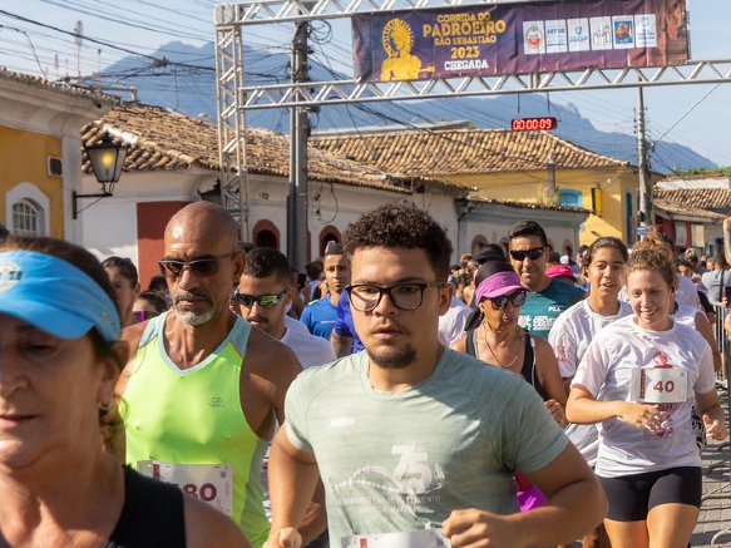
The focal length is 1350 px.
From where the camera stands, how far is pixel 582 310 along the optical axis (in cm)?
803

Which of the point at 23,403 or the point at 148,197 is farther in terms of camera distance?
the point at 148,197

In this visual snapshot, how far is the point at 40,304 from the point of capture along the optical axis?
2186mm

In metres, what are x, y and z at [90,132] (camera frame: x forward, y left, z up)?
(25.85, 5.27, 2.72)

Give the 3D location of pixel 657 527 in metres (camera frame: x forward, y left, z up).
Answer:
(6.51, -1.40, -1.22)

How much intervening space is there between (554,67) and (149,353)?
18213 mm

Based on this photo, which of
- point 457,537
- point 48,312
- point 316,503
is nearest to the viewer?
point 48,312

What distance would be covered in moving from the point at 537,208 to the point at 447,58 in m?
27.0

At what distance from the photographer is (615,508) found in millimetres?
6694

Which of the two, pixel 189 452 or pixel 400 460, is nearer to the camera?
pixel 400 460

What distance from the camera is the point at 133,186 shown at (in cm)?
2673

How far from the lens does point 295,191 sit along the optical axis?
2294cm

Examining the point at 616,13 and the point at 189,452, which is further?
the point at 616,13

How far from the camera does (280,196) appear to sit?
99.4ft

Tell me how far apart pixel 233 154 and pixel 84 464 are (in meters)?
26.6

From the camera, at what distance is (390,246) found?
12.3 ft

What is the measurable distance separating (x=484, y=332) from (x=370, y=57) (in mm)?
16500

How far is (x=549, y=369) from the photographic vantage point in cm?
660

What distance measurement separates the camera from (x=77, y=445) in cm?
231

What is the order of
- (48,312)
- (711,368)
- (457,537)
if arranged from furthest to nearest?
(711,368)
(457,537)
(48,312)

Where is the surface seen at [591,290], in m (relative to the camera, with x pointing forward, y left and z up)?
(8.15, -1.36, -0.10)

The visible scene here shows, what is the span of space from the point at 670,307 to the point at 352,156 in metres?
45.0

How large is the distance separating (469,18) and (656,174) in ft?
155
